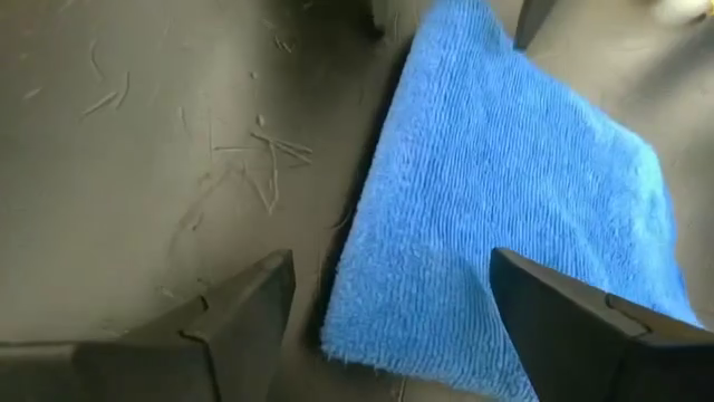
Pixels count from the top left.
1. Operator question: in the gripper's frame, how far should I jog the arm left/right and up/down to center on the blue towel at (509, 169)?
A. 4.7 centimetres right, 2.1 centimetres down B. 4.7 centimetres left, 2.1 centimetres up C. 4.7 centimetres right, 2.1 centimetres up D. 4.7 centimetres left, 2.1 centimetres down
C
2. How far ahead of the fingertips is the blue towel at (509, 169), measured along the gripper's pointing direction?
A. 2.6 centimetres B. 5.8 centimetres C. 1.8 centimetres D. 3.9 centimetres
D
